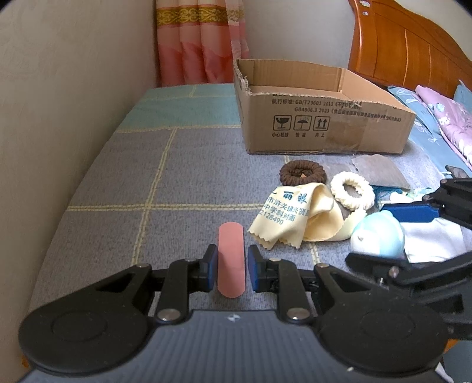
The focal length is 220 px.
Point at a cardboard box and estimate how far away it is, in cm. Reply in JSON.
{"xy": [292, 105], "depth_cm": 21.4}
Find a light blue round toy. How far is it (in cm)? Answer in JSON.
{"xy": [379, 234], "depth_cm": 13.4}
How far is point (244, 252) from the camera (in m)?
0.168
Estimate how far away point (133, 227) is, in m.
0.185
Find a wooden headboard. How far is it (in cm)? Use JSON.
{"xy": [386, 61], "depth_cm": 79.2}
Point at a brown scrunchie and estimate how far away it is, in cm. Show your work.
Location: (291, 173)
Opposite edges: (279, 174), (324, 170)
Apparent size = √((324 - 279)² + (174 - 170)²) = 45 px
Actual size ≈ 4.6 cm
Depth = focal length · actual size / apparent size = 220 · 4.6 / 45 = 22.5 cm
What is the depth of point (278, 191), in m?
0.172
